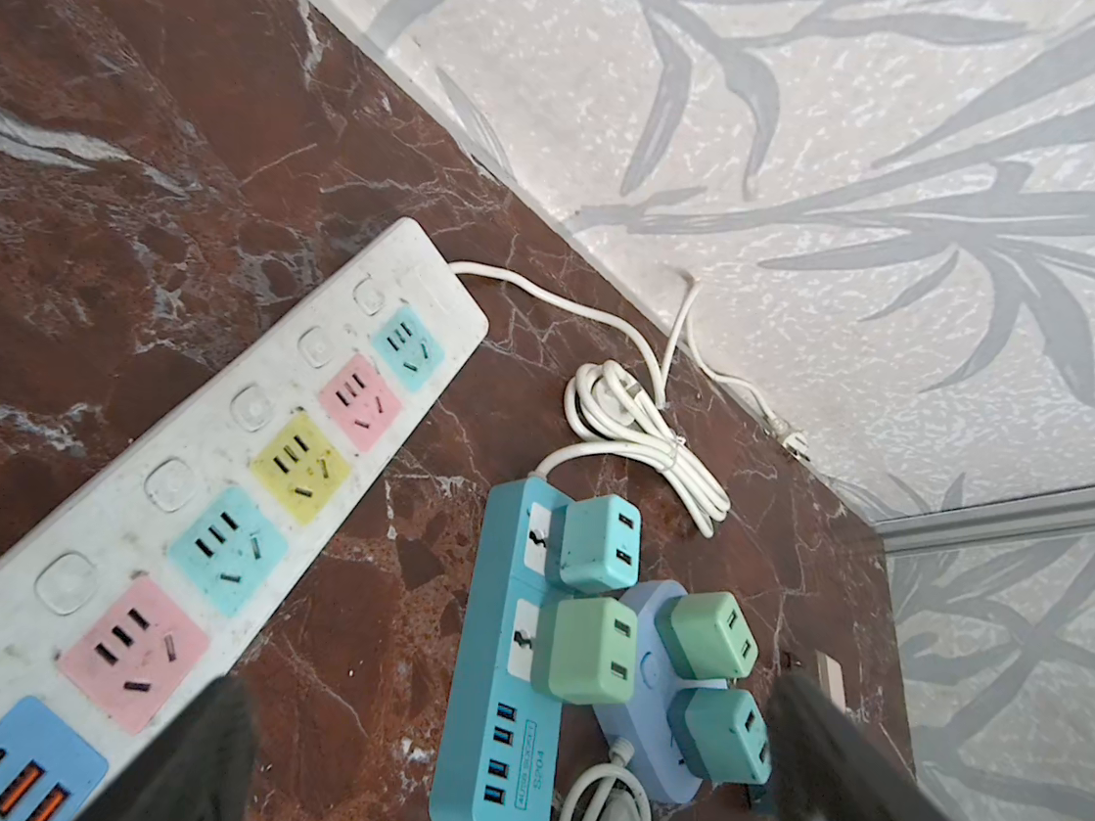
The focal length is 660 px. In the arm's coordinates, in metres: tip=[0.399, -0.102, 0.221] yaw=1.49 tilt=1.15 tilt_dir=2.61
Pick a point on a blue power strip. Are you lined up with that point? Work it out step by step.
Blue power strip: at (490, 795)
Where the gripper would land, going straight down: (102, 724)
Offset right in the image ≈ 0.169 m
Offset up in the image ≈ -0.027 m
Image right, in the arm's axes = (cos(yaw), sin(yaw)) = (cos(1.49), sin(1.49)) = (0.081, 0.997)
Image up, in the arm's axes = (-sin(yaw), cos(yaw)) = (-0.997, 0.081)
Move = offset right × image right + offset up × image up = 0.169 × (0.081, 0.997) + (-0.027) × (-0.997, 0.081) = (0.041, 0.166) m
Goal = tip + move = (0.399, -0.102) + (0.041, 0.166) = (0.440, 0.064) m
Length of the move = √(0.041² + 0.166²) = 0.171 m
Lined up (within 0.02 m)? 0.171 ≥ 0.02, so no
